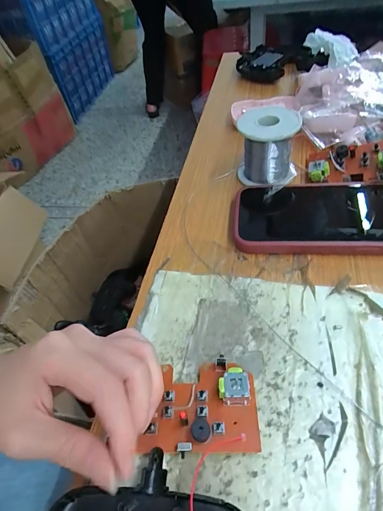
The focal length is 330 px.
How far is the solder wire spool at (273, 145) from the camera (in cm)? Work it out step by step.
Edge pixels: (271, 105), (271, 186)
Actual size: about 8.7 cm
Apparent size = 186 - 105 = 81 px
Depth = focal length * actual size / apparent size = 330 * 8.7 / 81 = 35.4 cm
